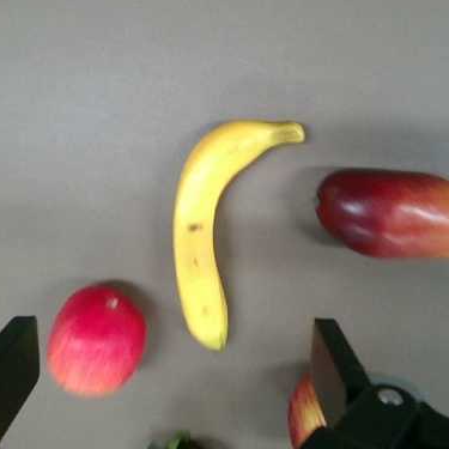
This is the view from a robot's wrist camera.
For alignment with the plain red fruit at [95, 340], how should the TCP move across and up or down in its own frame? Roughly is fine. left: 7 cm, then down: 8 cm
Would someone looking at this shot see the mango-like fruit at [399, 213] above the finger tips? yep
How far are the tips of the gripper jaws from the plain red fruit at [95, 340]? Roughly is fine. about 20 cm
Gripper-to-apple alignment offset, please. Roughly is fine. right: 8 cm, then down: 14 cm
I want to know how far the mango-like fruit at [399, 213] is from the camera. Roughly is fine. about 32 cm
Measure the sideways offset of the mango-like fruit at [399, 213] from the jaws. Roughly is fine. right: 14 cm
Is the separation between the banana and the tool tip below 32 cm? yep
